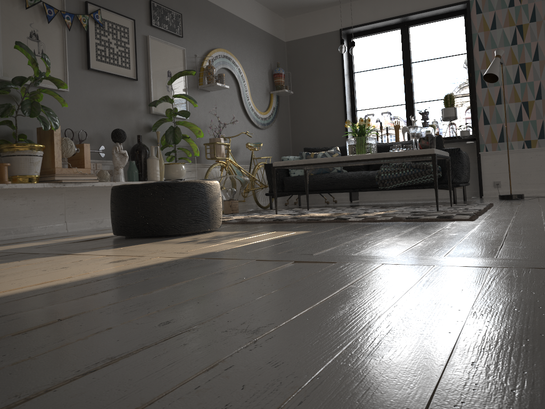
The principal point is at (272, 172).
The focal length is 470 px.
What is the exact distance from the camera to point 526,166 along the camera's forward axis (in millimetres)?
5939

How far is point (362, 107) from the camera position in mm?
38998

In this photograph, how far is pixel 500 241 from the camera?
1.89 m

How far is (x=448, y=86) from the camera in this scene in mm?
35720

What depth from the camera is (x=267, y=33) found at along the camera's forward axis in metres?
7.10

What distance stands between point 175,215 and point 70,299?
161 cm

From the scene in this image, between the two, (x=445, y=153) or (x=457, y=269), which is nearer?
(x=457, y=269)

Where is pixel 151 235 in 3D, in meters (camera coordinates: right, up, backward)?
(-0.73, -0.38, -2.84)

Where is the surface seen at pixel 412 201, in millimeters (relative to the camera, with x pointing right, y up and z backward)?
(1825, -381, -6129)

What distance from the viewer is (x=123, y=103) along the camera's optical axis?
448 cm

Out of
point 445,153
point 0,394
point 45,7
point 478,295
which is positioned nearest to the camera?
point 0,394

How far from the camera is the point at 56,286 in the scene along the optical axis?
4.68ft

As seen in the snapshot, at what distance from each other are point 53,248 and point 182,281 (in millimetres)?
1518

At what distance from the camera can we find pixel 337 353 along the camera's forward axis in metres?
0.73

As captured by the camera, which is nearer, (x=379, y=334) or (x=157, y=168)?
(x=379, y=334)

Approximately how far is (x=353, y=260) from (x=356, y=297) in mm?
532

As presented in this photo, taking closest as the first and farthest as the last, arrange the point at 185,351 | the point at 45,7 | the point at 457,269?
1. the point at 185,351
2. the point at 457,269
3. the point at 45,7

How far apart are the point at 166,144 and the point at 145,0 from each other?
1482mm

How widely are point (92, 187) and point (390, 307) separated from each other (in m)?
3.61

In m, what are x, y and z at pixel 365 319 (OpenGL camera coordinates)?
(0.18, -0.28, -0.91)

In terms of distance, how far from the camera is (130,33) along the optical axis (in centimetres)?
458

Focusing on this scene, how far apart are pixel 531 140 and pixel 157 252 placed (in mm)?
5404

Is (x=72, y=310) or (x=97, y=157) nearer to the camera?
(x=72, y=310)
